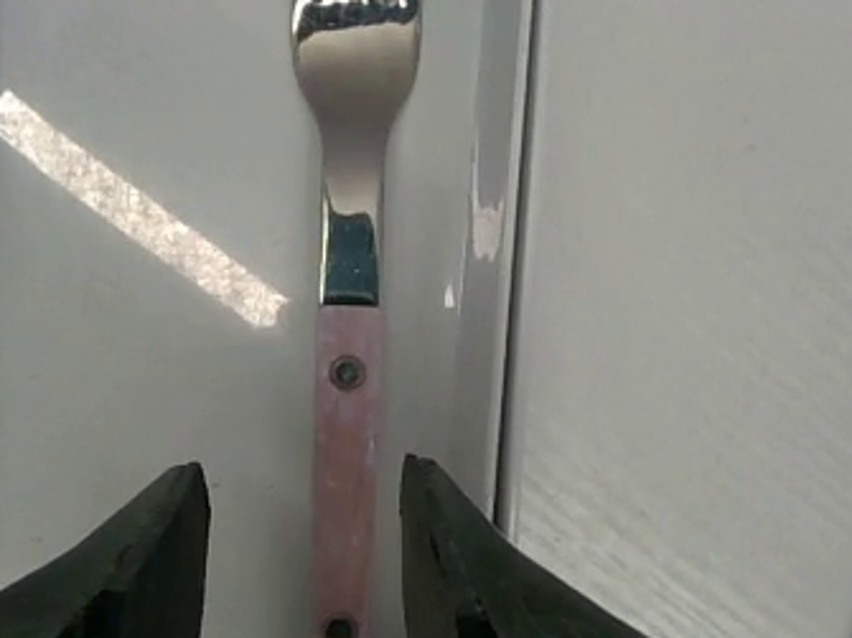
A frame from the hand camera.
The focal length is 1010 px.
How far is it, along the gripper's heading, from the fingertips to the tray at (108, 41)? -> Something like 8.0 centimetres.
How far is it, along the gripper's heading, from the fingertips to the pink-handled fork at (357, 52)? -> Something like 7.5 centimetres.
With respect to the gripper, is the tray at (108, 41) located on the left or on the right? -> Left, I think.
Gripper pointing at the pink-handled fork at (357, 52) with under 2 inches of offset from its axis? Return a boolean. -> true
